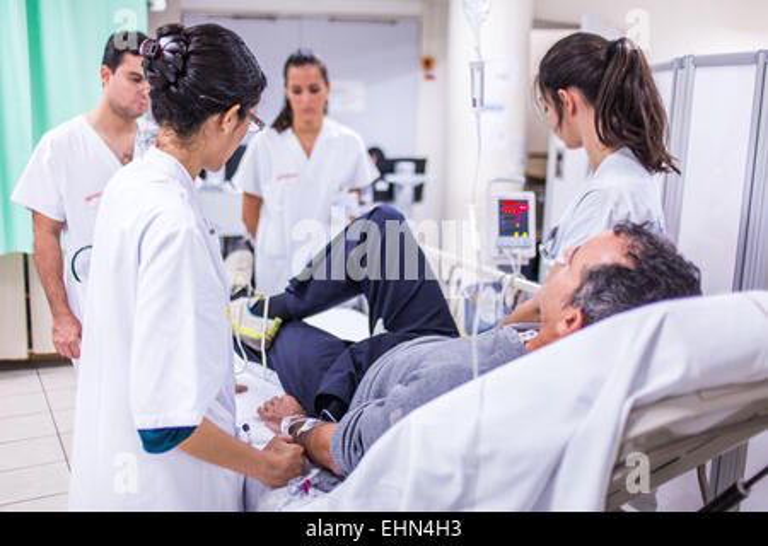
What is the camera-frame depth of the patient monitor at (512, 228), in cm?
178.7
